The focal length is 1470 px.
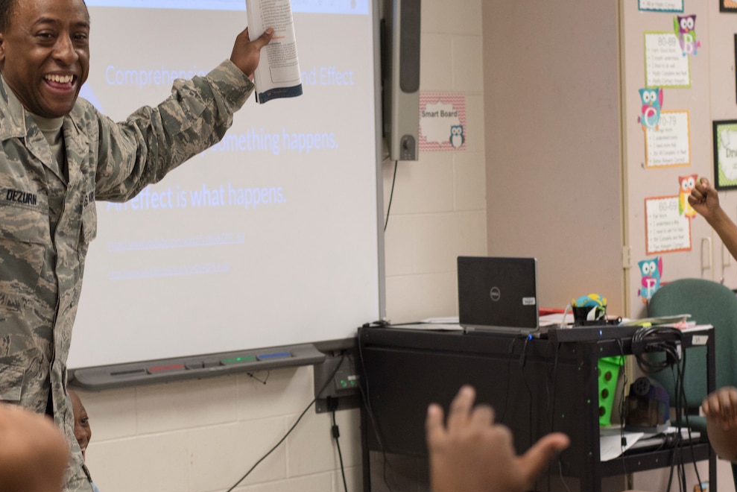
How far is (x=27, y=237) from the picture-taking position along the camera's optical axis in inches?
90.0

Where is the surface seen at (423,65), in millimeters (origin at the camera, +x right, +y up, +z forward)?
(197, 649, 5307)

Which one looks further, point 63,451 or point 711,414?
point 711,414

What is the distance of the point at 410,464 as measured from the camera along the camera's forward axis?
5139mm

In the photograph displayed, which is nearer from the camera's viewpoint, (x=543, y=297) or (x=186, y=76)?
(x=186, y=76)

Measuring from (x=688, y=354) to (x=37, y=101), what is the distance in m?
3.06

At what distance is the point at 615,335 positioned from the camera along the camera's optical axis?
4.54 metres

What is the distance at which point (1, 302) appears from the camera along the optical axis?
2.27 m

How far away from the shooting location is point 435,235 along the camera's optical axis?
5.36 meters

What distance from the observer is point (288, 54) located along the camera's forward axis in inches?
121

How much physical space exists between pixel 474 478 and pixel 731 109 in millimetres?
4726

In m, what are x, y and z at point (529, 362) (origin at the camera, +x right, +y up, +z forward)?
(0.50, -0.36, 4.59)

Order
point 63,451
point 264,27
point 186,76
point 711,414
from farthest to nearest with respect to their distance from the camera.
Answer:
point 186,76, point 264,27, point 711,414, point 63,451

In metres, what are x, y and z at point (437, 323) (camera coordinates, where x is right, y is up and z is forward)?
(0.23, -0.26, 4.98)

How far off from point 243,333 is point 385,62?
3.66 feet

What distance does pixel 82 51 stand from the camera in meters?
2.45

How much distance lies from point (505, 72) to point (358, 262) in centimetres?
99

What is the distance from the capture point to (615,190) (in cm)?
518

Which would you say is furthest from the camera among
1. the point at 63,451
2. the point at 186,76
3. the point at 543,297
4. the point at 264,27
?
the point at 543,297

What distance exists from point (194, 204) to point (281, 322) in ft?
1.71

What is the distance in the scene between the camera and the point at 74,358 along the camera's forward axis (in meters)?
4.30

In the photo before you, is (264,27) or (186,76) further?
(186,76)

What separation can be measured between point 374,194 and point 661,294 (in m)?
1.04
